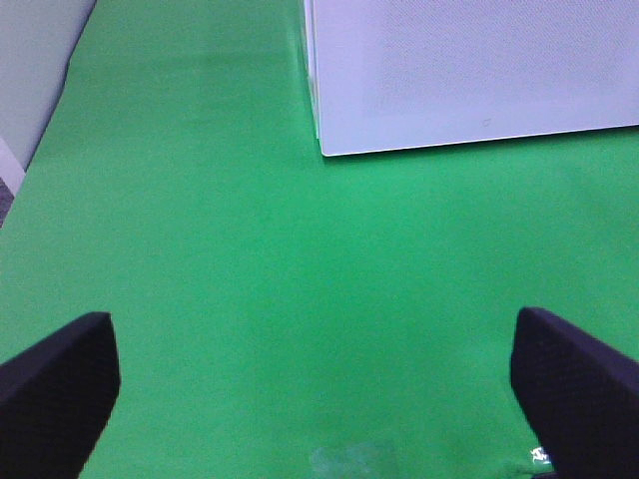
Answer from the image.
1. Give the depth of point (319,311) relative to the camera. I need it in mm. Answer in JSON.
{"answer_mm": 419}
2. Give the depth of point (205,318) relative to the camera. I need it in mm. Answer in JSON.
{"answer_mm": 423}
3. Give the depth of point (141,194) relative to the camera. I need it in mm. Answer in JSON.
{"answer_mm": 522}
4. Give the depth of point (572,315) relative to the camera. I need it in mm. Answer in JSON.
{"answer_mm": 402}
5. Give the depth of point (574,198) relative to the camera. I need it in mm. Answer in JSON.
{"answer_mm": 480}
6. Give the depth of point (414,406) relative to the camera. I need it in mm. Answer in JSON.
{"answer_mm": 364}
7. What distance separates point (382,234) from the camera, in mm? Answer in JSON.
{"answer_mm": 468}
